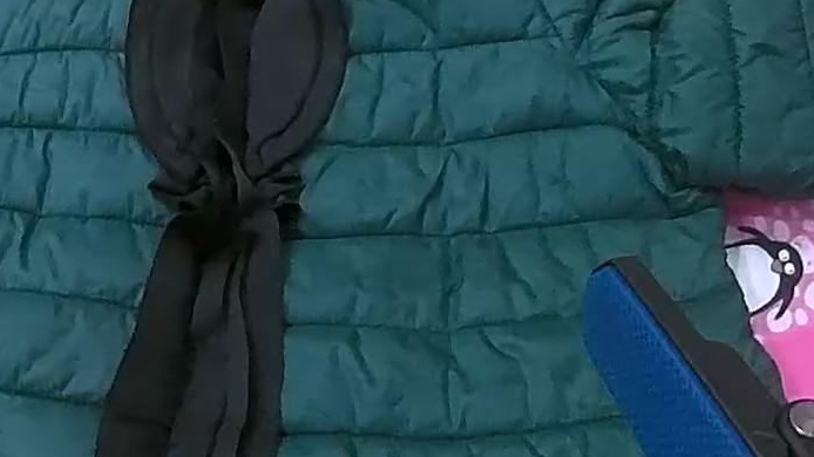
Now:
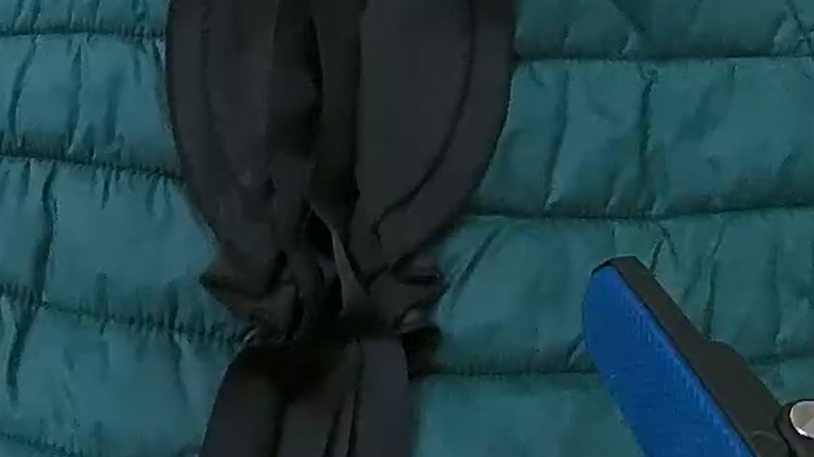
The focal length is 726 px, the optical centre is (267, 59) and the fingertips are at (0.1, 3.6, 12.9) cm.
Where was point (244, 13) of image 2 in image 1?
[175, 32]
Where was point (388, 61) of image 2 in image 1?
[266, 58]
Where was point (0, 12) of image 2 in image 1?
[11, 38]
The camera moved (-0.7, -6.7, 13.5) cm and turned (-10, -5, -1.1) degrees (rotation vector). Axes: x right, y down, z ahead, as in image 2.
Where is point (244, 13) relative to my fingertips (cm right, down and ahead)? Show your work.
Match in image 1: (175, 32)
Lens distortion: small
With the camera's turn undone = (175, 32) rotated by (10, 5, 1.1) degrees = (239, -98)
Parallax in y = -98 - 13 = -111 px
Pixels from centre = -98 - 59 = -157 px
Depth = (focal length · move down - pixels from centre · move ahead) / parallax = (726 · (-6.7) - (-157) · 13.5) / (-111) = (-4864.2 - (-2119.5)) / (-111) = -2744.7 / (-111) = 24.7 cm
Right of the camera = (x - centre x) · depth / focal length = (244 - 267) · 24.7 / 726 = -0.8 cm
Down from the camera = (y - centre y) · depth / focal length = (13 - 59) · 24.7 / 726 = -1.6 cm
From the fingertips = (right, down, depth) - fingertips = (-0.8, -1.6, 24.7) - (0.1, 3.6, 12.9) = (-0.9, -5.2, 11.8) cm
Between the fingers? no
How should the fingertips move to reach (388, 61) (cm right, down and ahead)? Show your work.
Match in image 1: (266, 58)
Lens distortion: small
With the camera's turn undone = (266, 58) rotated by (10, 5, 1.1) degrees = (331, -70)
Parallax in y = -70 - 61 = -131 px
Pixels from centre = -70 - 59 = -129 px
Depth = (focal length · move down - pixels from centre · move ahead) / parallax = (726 · (-6.7) - (-129) · 13.5) / (-131) = (-4864.2 - (-1741.5)) / (-131) = -3122.7 / (-131) = 23.8 cm
Right of the camera = (x - centre x) · depth / focal length = (388 - 267) · 23.8 / 726 = 4.0 cm
Down from the camera = (y - centre y) · depth / focal length = (61 - 59) · 23.8 / 726 = 0.1 cm
From the fingertips = (right, down, depth) - fingertips = (4.0, 0.1, 23.8) - (0.1, 3.6, 12.9) = (3.9, -3.5, 10.9) cm
Between the fingers? no
